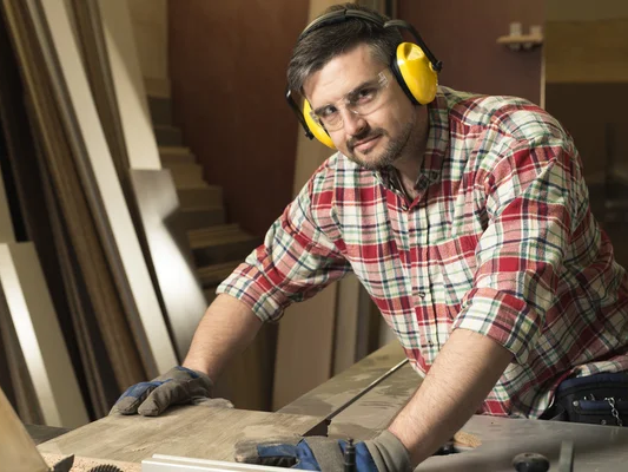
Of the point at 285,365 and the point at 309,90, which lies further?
the point at 285,365

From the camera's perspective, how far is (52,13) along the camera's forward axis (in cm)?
295

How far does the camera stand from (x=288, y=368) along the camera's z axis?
3.94 meters

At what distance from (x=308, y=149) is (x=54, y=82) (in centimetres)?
131

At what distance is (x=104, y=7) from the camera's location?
3301mm

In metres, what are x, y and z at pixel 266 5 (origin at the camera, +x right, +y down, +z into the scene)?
(-0.26, -1.28, 4.50)

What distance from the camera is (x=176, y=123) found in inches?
189

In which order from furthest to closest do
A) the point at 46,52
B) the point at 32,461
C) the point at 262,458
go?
the point at 46,52, the point at 262,458, the point at 32,461

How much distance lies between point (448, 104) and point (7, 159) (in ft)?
6.24

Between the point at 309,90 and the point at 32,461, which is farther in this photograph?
the point at 309,90

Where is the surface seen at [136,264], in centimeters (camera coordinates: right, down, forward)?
(-67, 11, 305)

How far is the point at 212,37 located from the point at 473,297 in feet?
11.8

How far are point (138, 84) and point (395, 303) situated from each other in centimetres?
185

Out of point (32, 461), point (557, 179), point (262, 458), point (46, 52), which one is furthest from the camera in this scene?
point (46, 52)

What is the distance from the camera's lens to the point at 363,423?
183 cm

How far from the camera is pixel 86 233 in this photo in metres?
3.03

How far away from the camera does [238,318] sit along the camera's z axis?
2042mm

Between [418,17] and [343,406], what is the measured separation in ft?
8.56

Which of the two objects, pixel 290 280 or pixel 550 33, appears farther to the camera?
pixel 550 33

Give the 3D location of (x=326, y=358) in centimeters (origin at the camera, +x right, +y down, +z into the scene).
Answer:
(6, 57, 381)

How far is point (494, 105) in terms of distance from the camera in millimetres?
1764

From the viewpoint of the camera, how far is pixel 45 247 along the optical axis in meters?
3.14

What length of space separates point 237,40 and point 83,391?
7.45 feet
